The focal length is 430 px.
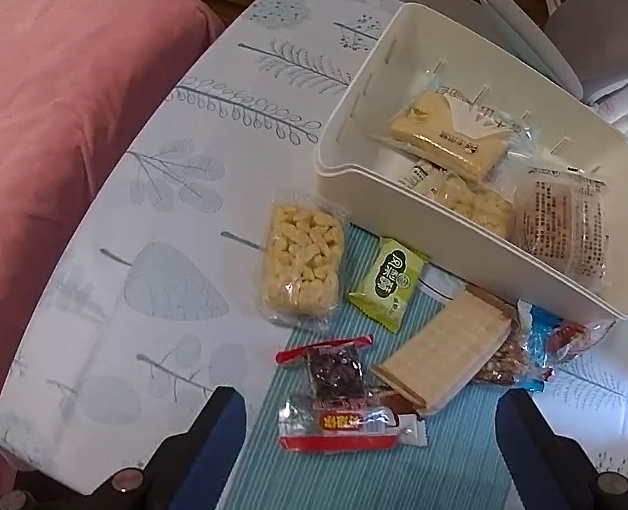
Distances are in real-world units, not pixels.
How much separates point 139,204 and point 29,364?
0.163m

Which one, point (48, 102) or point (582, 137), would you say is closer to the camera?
point (582, 137)

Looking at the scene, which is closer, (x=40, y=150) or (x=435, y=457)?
(x=435, y=457)

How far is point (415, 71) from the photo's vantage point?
18.47 inches

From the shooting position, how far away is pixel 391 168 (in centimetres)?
41.3

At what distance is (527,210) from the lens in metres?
0.339

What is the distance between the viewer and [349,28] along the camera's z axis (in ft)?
1.597

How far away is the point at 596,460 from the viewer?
0.342 meters

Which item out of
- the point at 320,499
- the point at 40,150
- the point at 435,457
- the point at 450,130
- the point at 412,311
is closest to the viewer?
the point at 320,499

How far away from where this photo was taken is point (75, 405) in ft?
0.914

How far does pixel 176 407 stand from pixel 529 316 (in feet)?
1.016

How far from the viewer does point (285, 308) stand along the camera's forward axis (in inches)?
12.48

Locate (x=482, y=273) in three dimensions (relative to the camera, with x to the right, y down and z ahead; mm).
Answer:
(145, 15, 353)

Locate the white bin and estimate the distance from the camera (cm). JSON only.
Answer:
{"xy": [562, 224], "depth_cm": 32.1}

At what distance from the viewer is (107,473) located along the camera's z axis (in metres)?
0.265

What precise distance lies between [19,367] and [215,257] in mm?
191

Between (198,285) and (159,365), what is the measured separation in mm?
71

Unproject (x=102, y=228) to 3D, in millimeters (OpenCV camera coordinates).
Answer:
(-180, -25, 335)
